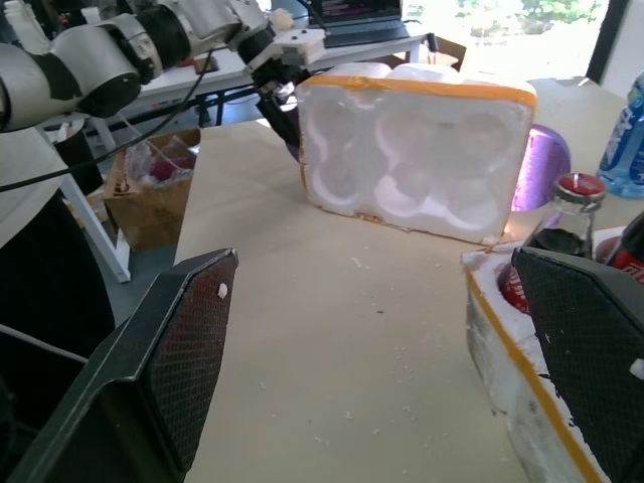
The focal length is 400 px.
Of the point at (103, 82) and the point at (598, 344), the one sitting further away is the point at (103, 82).
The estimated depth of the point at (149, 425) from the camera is 6.0 centimeters.
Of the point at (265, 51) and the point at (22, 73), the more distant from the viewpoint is the point at (265, 51).
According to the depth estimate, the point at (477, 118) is 39.1 centimeters from the camera.
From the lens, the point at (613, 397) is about 6.5 centimeters away.
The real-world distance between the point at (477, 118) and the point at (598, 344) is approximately 36.8 centimeters.
